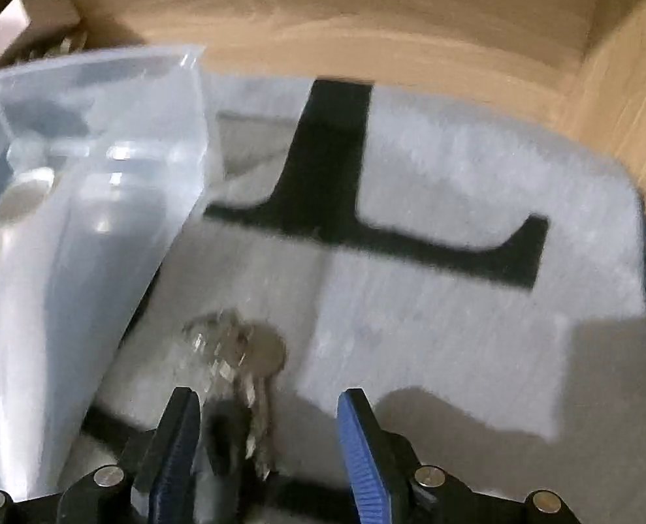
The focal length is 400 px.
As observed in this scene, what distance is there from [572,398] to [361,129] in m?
0.18

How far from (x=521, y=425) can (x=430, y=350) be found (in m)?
0.05

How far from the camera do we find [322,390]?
13.9 cm

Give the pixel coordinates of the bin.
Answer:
(119, 235)

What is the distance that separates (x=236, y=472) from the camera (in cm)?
11.7

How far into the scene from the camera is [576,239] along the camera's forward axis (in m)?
0.19

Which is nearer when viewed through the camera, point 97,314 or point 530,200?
point 97,314

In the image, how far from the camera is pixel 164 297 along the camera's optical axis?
16.0 centimetres

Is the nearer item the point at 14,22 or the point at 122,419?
the point at 122,419

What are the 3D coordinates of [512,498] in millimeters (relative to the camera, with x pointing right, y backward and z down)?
(71, -115, 80)

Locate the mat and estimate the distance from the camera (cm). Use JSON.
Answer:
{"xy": [440, 327], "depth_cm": 15.7}

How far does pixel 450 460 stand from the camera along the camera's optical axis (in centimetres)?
12.4

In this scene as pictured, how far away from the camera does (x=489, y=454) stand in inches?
4.93

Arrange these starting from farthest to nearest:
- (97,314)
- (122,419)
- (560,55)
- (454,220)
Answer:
(560,55)
(454,220)
(97,314)
(122,419)

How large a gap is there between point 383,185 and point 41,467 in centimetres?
19.8

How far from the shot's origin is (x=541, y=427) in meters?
0.13

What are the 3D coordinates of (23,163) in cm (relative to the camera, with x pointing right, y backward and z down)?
(-19.7, -21.2, -7.4)

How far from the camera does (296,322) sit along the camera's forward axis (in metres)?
0.16

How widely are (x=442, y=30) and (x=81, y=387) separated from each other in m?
0.33
